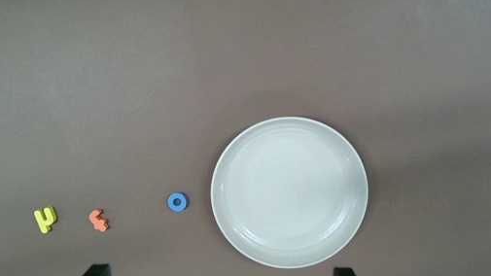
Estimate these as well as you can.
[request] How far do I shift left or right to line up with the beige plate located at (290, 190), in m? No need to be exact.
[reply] Right: 0.07 meters
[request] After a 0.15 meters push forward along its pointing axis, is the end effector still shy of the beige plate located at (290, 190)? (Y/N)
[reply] Y
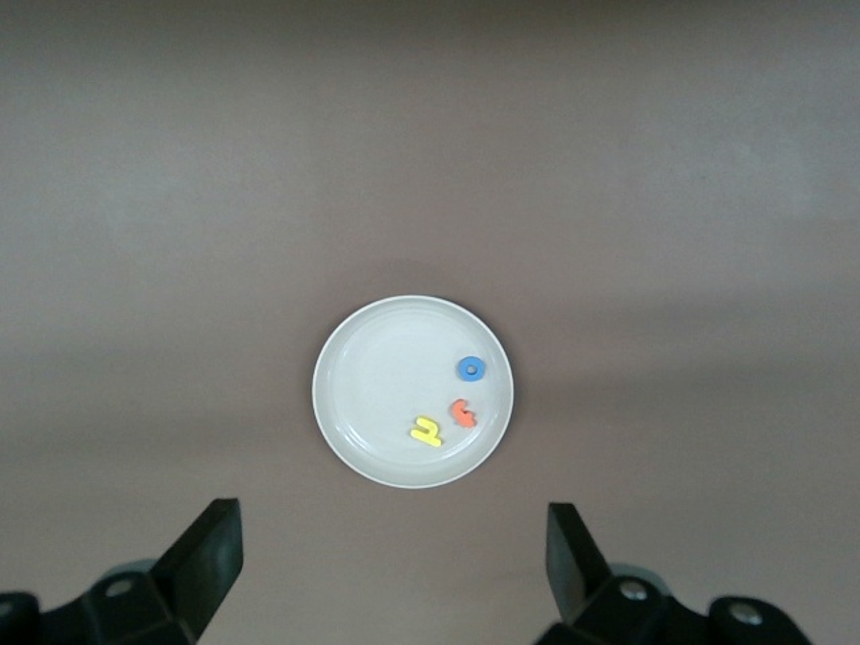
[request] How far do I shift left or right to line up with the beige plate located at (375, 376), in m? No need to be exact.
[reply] Left: 0.04 meters
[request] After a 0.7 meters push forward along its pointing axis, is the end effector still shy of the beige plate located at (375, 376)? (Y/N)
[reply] N
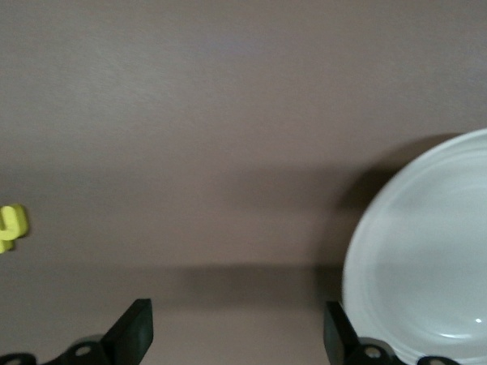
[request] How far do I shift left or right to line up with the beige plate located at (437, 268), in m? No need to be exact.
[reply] Right: 0.14 meters
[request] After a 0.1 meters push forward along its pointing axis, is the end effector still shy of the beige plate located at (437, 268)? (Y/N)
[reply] N
